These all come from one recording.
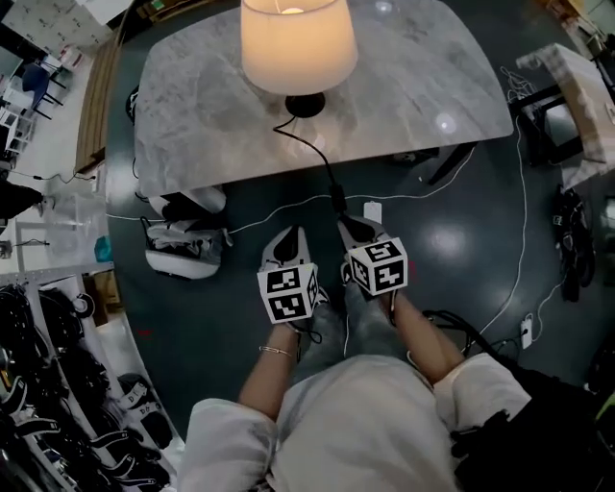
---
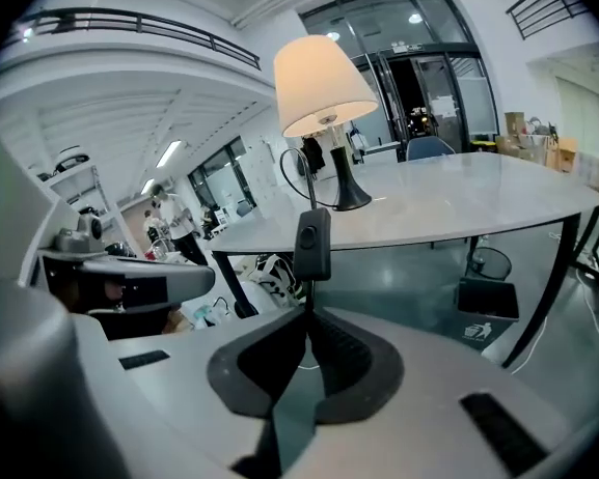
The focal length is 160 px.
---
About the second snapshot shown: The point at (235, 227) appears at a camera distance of two feet.
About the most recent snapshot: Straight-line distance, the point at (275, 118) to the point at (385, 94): eight feet.
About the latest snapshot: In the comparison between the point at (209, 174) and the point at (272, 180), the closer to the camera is the point at (272, 180).
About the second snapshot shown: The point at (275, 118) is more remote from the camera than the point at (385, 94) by three feet.
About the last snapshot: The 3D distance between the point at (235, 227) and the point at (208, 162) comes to seventeen feet.
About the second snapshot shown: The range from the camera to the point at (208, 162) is fourteen feet.
